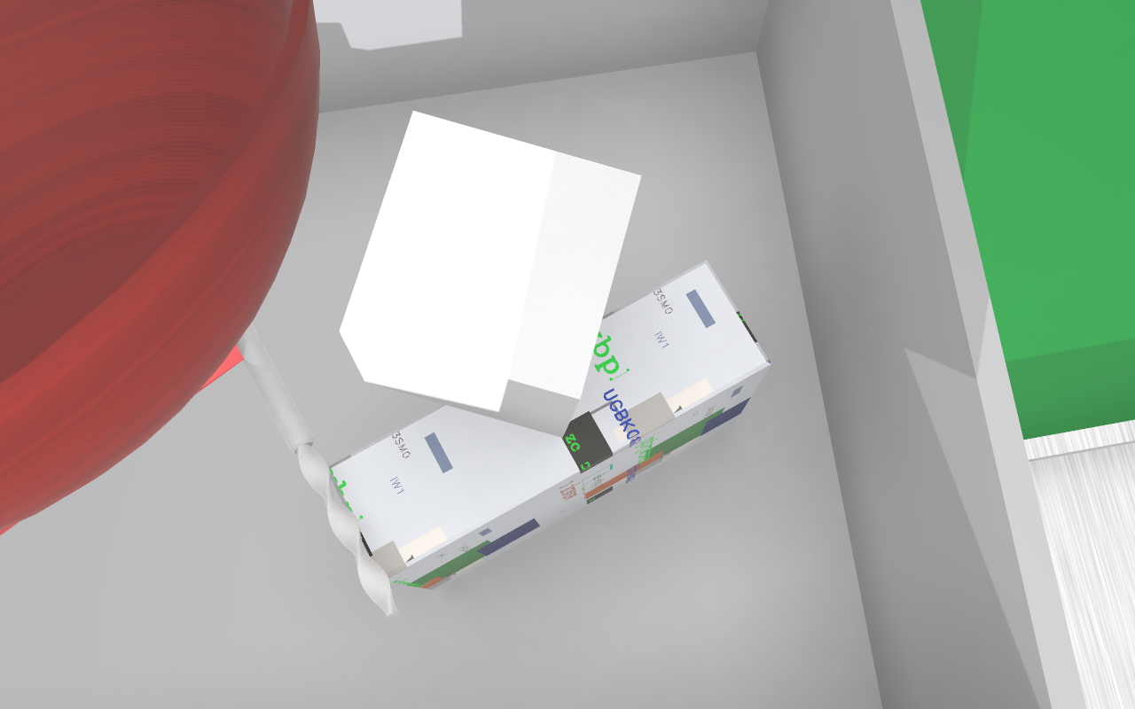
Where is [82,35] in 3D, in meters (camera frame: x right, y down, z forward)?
(-0.101, -0.067, 0.230)

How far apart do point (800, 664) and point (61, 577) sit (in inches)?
7.79

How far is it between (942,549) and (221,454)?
0.191m

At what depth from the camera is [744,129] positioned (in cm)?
32.0

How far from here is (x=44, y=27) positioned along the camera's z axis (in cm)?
23.0

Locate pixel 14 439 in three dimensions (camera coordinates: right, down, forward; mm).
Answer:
(-68, 10, 135)

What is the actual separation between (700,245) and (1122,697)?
0.160 meters

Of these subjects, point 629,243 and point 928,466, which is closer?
point 928,466

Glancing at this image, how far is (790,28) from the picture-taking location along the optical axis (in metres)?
0.278

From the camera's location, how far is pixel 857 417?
266mm

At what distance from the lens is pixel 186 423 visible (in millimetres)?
306

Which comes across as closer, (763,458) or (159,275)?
(159,275)

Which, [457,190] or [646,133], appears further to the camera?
[646,133]

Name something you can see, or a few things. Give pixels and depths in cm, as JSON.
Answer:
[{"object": "box", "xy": [534, 479], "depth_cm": 22.7}]

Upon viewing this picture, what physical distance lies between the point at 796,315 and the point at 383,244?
150 mm

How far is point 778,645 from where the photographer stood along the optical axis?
286mm

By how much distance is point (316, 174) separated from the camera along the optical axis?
322 mm

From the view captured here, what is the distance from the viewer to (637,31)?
305 mm
